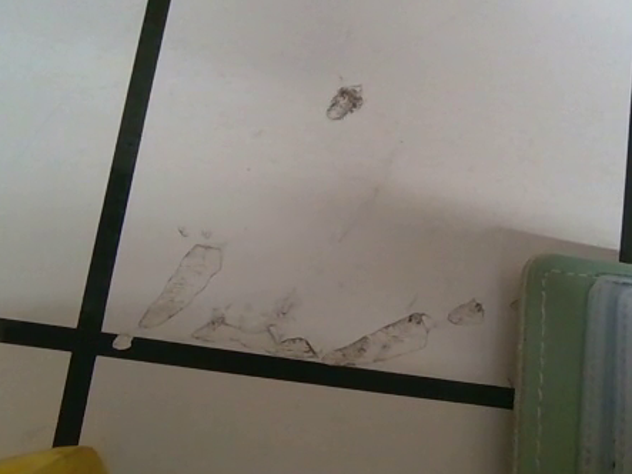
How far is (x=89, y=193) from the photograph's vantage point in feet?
0.34

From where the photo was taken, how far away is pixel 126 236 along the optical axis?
10.2cm

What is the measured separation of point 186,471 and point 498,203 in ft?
0.25

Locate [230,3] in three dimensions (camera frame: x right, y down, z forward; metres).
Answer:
(-0.016, -0.044, 0.111)

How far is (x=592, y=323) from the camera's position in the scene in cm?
9.8

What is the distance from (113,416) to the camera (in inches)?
3.81

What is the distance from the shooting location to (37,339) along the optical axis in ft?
0.32

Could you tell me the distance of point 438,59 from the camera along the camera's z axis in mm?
113

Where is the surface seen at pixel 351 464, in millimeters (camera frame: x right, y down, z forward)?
(6, 41, 99)

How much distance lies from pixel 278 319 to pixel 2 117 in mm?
59

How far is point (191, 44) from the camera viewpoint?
0.11 meters

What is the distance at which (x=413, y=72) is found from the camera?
0.11 metres

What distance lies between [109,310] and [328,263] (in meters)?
0.04

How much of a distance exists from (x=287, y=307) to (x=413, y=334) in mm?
24

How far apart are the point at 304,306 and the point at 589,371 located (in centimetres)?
5.3

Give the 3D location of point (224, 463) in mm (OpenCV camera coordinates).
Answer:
(-16, 39, 97)

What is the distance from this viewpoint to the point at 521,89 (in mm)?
114

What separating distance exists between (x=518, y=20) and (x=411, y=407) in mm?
82
